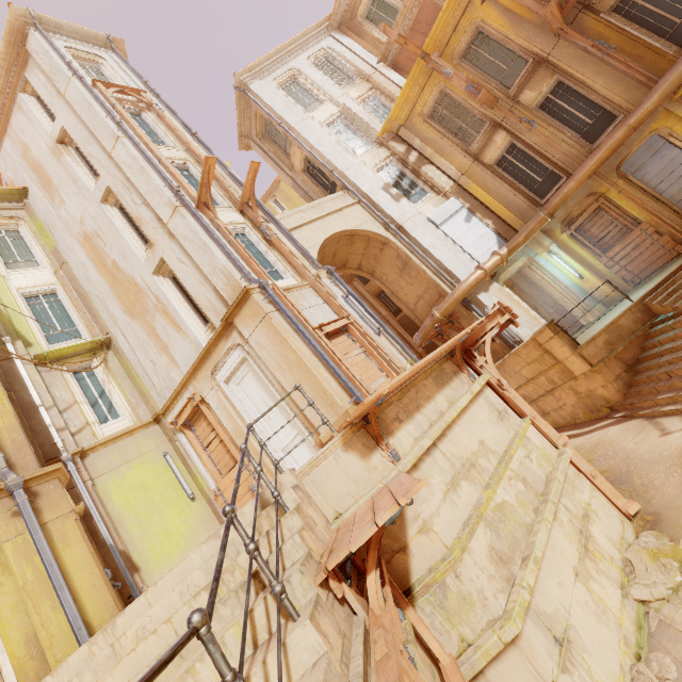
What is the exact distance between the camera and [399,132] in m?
16.1

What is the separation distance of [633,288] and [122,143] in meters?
18.6

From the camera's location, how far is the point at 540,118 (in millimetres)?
12867

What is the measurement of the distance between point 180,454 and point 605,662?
1052 cm

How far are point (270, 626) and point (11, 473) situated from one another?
5959mm

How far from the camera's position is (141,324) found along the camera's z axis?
38.2 feet

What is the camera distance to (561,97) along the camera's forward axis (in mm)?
12547

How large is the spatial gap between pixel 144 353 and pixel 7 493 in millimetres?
6268

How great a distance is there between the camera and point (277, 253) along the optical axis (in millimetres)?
11539

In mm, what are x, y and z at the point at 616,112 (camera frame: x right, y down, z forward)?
(9397, -7798, 11633)

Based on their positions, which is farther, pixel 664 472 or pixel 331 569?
pixel 664 472

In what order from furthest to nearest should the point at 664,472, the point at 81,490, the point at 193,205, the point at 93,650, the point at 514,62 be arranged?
the point at 514,62 → the point at 193,205 → the point at 81,490 → the point at 664,472 → the point at 93,650

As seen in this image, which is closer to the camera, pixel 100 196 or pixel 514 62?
pixel 100 196

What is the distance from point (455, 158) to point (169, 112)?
1233 cm

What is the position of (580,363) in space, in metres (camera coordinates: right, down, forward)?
(7.50, 0.72, 10.70)

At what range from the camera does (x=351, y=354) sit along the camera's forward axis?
968 cm

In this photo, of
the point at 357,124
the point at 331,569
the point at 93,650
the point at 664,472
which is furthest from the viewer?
the point at 357,124

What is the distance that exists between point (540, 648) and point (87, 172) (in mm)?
18208

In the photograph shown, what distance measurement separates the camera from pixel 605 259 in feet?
41.4

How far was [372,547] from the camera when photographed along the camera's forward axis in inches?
132

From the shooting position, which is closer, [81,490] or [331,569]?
[331,569]

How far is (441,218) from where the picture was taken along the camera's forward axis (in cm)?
1453

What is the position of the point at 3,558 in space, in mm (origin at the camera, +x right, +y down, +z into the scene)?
(-5347, 3455, 5406)
